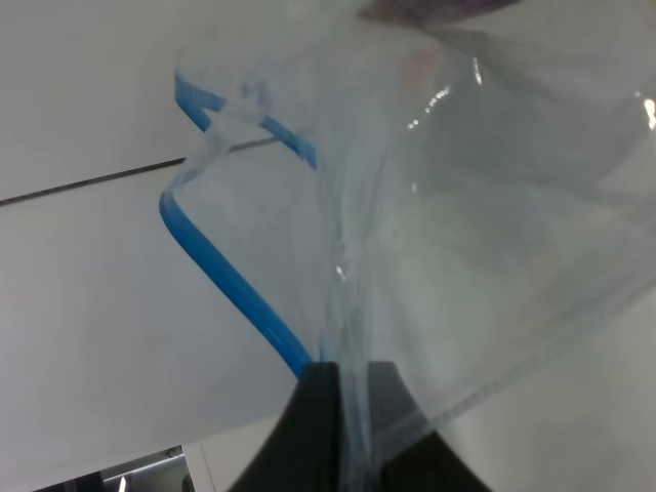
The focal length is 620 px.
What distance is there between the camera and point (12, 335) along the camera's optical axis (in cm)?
42.9

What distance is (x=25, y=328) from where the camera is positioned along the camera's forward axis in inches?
16.85

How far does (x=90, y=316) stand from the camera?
431 millimetres

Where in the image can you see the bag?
[493, 204]

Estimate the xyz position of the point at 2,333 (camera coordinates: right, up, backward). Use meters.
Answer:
(-0.223, -0.059, -0.428)

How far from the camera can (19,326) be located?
1.405 feet

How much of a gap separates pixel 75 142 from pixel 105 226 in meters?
0.059

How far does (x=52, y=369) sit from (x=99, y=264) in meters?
0.078

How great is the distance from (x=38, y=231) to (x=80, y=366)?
0.317 feet

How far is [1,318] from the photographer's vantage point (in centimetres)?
42.8

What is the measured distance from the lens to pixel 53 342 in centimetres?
42.8

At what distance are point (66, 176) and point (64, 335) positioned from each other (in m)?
0.108

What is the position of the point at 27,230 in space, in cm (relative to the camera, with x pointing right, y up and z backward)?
(-20.6, 1.1, -42.9)

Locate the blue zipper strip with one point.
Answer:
[230,282]

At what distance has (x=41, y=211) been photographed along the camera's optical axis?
42.9 cm

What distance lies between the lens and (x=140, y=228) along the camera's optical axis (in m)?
0.430
